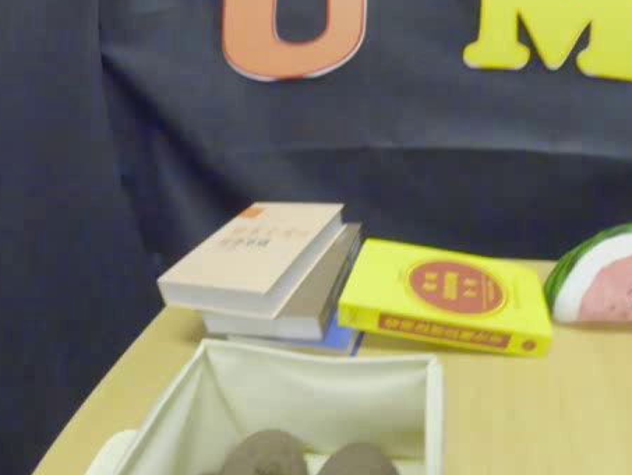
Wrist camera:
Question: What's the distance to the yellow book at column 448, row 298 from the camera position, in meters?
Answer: about 0.529m

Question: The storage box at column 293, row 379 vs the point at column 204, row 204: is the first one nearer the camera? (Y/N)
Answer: Y

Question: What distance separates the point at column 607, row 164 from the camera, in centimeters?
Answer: about 68.8cm

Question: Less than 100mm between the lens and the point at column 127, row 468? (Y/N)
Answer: N

